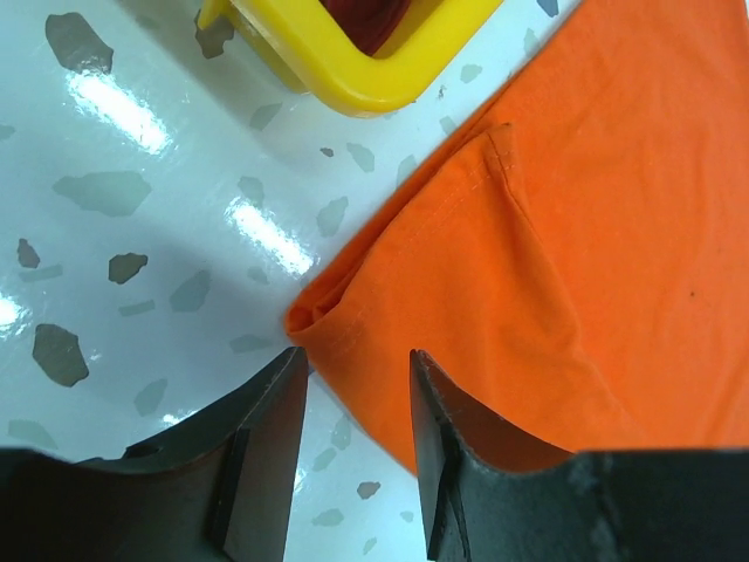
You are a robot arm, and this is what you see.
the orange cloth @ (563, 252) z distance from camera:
0.23 m
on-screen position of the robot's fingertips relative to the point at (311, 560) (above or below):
Above
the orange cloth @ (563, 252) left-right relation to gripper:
Right
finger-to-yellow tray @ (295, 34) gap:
0.09 m
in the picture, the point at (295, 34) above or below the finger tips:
Above
